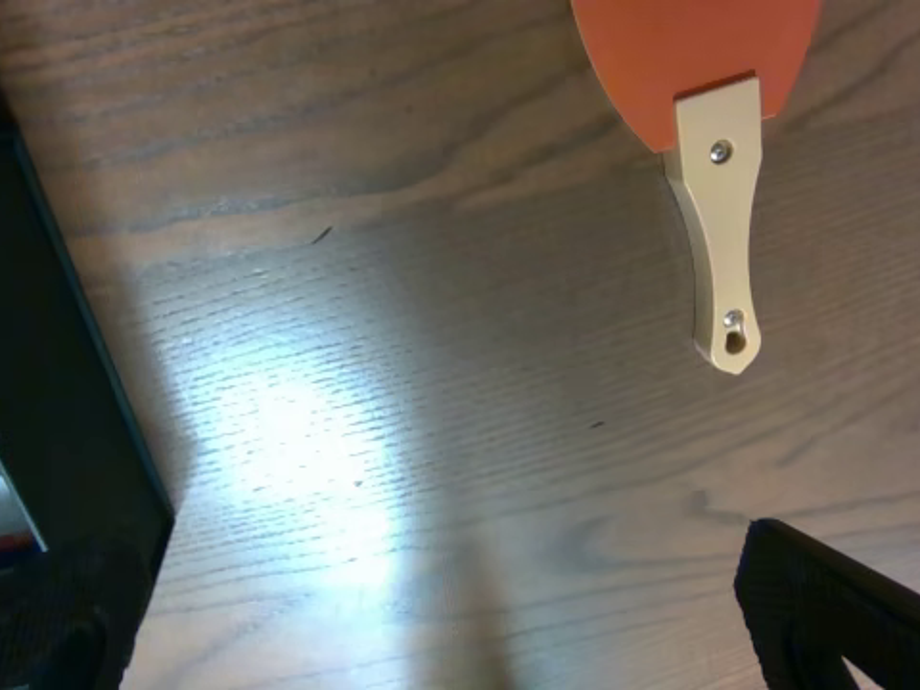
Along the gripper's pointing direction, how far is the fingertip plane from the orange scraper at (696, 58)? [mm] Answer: Approx. 182 mm.
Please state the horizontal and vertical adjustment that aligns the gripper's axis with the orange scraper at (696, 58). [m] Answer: Move 0.095 m to the right and 0.072 m up.
